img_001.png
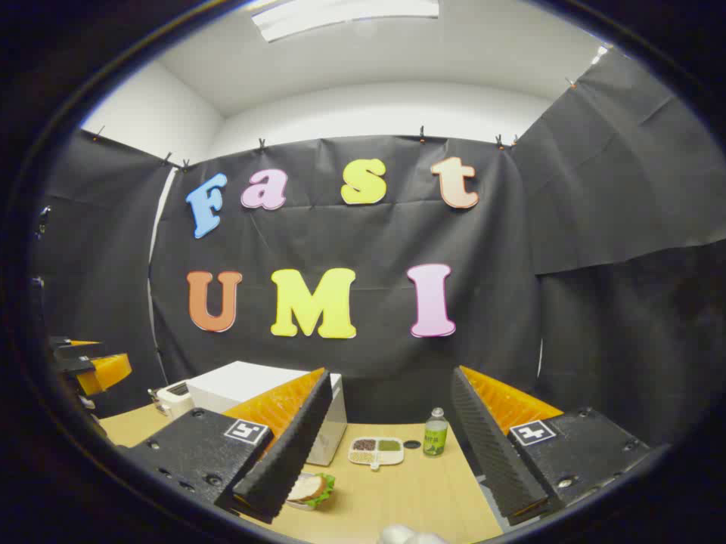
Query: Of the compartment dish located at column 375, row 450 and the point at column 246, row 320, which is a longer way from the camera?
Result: the point at column 246, row 320
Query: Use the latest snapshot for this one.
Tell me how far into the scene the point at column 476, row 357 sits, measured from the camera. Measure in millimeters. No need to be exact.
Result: about 823 mm
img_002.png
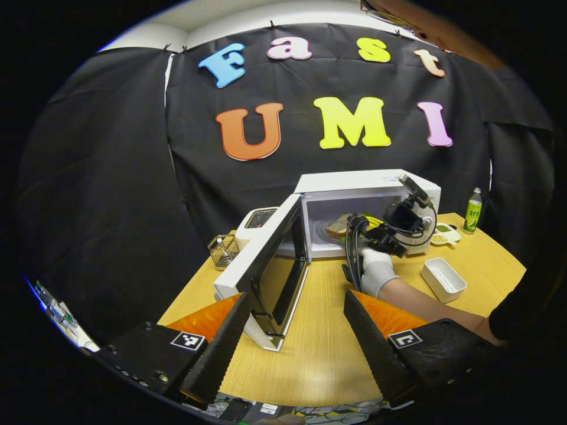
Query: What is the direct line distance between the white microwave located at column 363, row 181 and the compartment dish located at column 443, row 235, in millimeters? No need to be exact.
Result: about 407 mm
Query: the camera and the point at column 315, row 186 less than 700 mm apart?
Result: yes
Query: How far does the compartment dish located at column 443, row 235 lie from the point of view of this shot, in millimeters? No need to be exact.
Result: about 504 mm
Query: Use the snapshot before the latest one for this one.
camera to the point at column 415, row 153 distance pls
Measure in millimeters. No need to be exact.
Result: about 1012 mm
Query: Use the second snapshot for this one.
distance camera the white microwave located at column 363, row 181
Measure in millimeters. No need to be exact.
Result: about 504 mm
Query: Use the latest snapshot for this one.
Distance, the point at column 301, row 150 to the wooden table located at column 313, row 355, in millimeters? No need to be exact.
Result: about 815 mm
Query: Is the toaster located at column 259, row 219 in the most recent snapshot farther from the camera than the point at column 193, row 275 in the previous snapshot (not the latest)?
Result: no
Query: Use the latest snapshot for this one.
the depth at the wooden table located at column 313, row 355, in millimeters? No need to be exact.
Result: about 258 mm
